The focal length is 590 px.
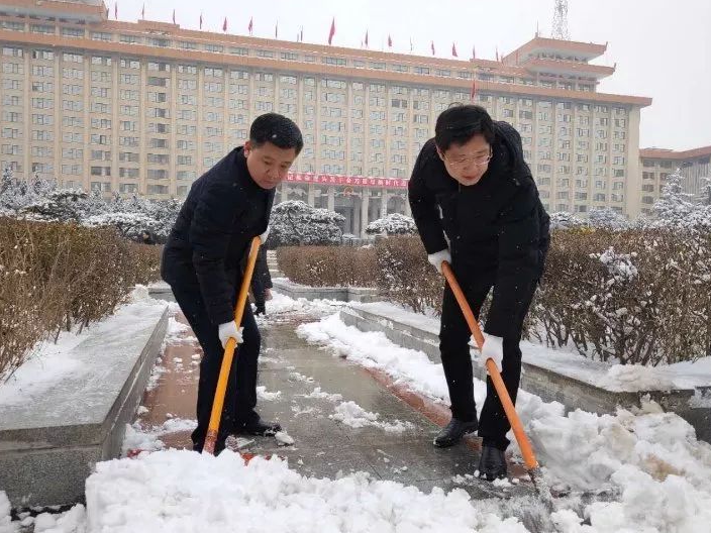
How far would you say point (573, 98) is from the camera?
75072 mm

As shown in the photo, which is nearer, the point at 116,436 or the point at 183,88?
the point at 116,436

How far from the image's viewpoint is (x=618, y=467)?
2612 mm

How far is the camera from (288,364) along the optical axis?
18.0 feet

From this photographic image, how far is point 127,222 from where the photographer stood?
23273mm

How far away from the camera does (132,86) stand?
210ft

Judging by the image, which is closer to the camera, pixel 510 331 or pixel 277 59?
pixel 510 331

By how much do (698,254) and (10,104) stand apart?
69708mm

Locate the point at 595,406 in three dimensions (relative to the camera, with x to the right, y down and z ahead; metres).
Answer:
(1.30, 0.76, 3.18)

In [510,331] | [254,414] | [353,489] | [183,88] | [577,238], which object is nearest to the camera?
[353,489]

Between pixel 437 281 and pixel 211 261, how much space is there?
4310 mm

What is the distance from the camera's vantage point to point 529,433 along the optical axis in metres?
3.07

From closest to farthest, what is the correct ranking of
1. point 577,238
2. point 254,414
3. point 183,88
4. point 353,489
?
1. point 353,489
2. point 254,414
3. point 577,238
4. point 183,88

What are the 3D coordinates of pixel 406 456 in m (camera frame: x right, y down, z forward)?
(0.26, 0.97, 3.02)

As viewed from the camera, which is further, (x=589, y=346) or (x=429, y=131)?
(x=429, y=131)

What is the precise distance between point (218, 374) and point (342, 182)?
211ft

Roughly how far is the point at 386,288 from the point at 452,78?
70.5 metres

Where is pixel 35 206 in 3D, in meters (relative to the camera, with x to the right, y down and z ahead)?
(-12.56, -2.37, 23.48)

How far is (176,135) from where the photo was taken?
214 ft

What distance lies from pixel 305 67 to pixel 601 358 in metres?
67.9

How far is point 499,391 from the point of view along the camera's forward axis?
8.98 ft

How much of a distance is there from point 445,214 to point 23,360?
96.8 inches

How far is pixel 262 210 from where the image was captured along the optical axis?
3.13 meters
